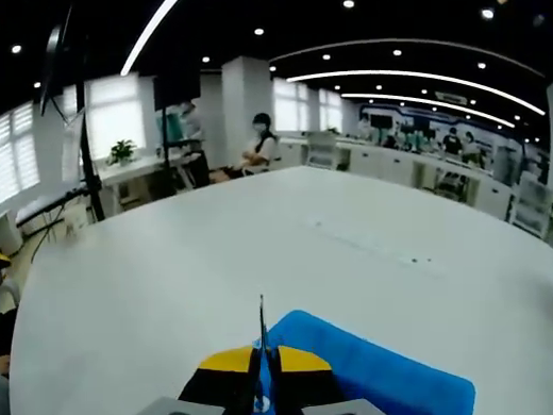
- Which of the spot at pixel (233,84) and the spot at pixel (214,138) is at the front, depth-wise?
- The spot at pixel (233,84)
- Which of the spot at pixel (127,98) and the spot at pixel (282,110) is at the front, depth-wise?
- The spot at pixel (127,98)
- Which of the spot at pixel (208,56) and the spot at pixel (122,279) is at the front, depth-wise?
- The spot at pixel (122,279)
- the depth at the spot at pixel (302,188) (m)?
- 0.71m
- If you stretched a string from the spot at pixel (214,138) straight to the spot at pixel (233,84), how long would it be (m)?
- 1.29m
- If you stretched a string from the spot at pixel (302,188) straight to the spot at pixel (122,279), how long would it be (m)?
- 0.56m
- What's the spatial distance between the spot at pixel (208,56) and the spot at pixel (127,98) (m)?
- 1.71m
